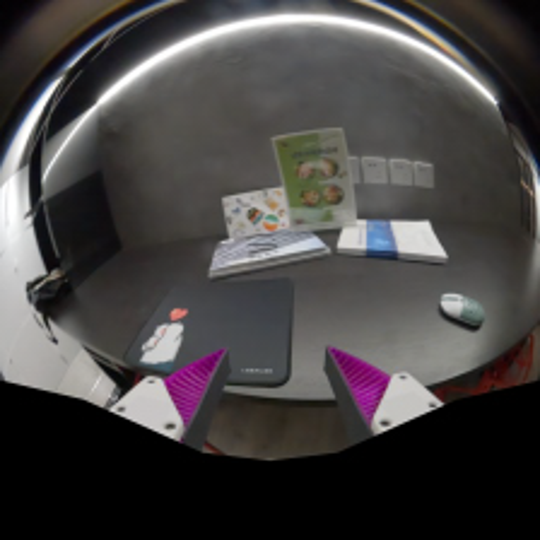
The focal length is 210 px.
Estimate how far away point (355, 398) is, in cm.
8.0
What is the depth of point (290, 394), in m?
0.219
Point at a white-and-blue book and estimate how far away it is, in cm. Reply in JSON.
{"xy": [391, 237], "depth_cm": 49.7}
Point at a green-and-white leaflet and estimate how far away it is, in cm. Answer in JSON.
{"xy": [309, 169], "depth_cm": 56.2}
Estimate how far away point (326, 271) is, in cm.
45.0
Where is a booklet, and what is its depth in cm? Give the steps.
Position in the image: (266, 249)
Edge pixels: (212, 261), (318, 239)
Size in the image = √((318 - 212)² + (261 - 239)²) = 108 px
Real size ≈ 30.0 cm
Distance = focal length · real size / size in the image = 210 · 30.0 / 108 = 58.3 cm
